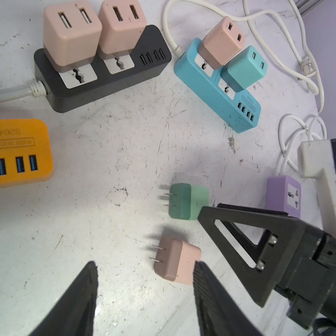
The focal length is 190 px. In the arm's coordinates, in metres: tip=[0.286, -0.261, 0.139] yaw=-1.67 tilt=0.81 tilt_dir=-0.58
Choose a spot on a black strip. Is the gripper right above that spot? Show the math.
Black strip: at (106, 79)
Going straight down, the gripper lands at: (95, 242)
Gap right in the image: about -0.007 m (measured in the arm's xy plane; from this camera angle, the point appears right of the landing spot)
Gap up in the image: about 0.159 m
Image right, in the arm's axes = (cos(yaw), sin(yaw)) = (cos(-1.67), sin(-1.67)) = (-0.099, -0.995)
Image up, in the arm's axes = (-sin(yaw), cos(yaw)) = (0.995, -0.099)
Move = gap right * image right + gap up * image up = -0.007 * (-0.099, -0.995) + 0.159 * (0.995, -0.099) = (0.159, -0.009) m
Goal = tip + move = (0.286, -0.261) + (0.159, -0.009) = (0.445, -0.270) m
Distance to move = sqrt(0.159^2 + (-0.009)^2) = 0.159 m
Lined up (within 0.02 m)? 0.159 >= 0.02, so no
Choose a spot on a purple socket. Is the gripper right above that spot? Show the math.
Purple socket: at (284, 195)
Going straight down, the gripper lands at: (95, 242)
Gap right in the image: about 0.300 m
Gap up in the image: about 0.055 m
Image right, in the arm's axes = (cos(yaw), sin(yaw)) = (cos(-1.67), sin(-1.67)) = (-0.099, -0.995)
Image up, in the arm's axes = (-sin(yaw), cos(yaw)) = (0.995, -0.099)
Move = gap right * image right + gap up * image up = 0.300 * (-0.099, -0.995) + 0.055 * (0.995, -0.099) = (0.025, -0.304) m
Goal = tip + move = (0.286, -0.261) + (0.025, -0.304) = (0.311, -0.565) m
Distance to move = sqrt(0.025^2 + (-0.304)^2) = 0.305 m
Lined up (within 0.02 m)? 0.305 >= 0.02, so no
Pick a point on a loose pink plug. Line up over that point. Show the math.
Loose pink plug: at (178, 263)
Going straight down, the gripper lands at: (95, 242)
Gap right in the image: about 0.085 m
Gap up in the image: about -0.023 m
Image right, in the arm's axes = (cos(yaw), sin(yaw)) = (cos(-1.67), sin(-1.67)) = (-0.099, -0.995)
Image up, in the arm's axes = (-sin(yaw), cos(yaw)) = (0.995, -0.099)
Move = gap right * image right + gap up * image up = 0.085 * (-0.099, -0.995) + (-0.023) * (0.995, -0.099) = (-0.031, -0.082) m
Goal = tip + move = (0.286, -0.261) + (-0.031, -0.082) = (0.255, -0.343) m
Distance to move = sqrt((-0.031)^2 + (-0.082)^2) = 0.088 m
Lined up to begin with (within 0.02 m)? 0.088 >= 0.02, so no
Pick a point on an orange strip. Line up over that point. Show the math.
Orange strip: at (0, 151)
Going straight down, the gripper lands at: (95, 242)
Gap right in the image: about -0.087 m
Gap up in the image: about 0.074 m
Image right, in the arm's axes = (cos(yaw), sin(yaw)) = (cos(-1.67), sin(-1.67)) = (-0.099, -0.995)
Image up, in the arm's axes = (-sin(yaw), cos(yaw)) = (0.995, -0.099)
Move = gap right * image right + gap up * image up = -0.087 * (-0.099, -0.995) + 0.074 * (0.995, -0.099) = (0.082, 0.079) m
Goal = tip + move = (0.286, -0.261) + (0.082, 0.079) = (0.368, -0.182) m
Distance to move = sqrt(0.082^2 + 0.079^2) = 0.114 m
Lined up to begin with (within 0.02 m)? 0.114 >= 0.02, so no
